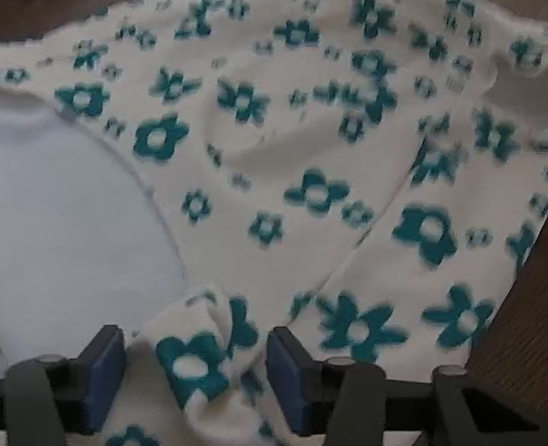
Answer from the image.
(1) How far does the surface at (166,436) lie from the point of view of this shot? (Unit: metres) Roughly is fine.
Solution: 0.15
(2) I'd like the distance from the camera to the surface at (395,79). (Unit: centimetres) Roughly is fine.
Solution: 28
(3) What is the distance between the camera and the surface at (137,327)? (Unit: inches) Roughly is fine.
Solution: 7
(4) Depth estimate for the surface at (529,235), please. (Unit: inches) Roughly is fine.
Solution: 9
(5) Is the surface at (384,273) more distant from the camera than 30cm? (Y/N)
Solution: N
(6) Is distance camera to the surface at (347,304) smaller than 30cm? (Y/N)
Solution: Y
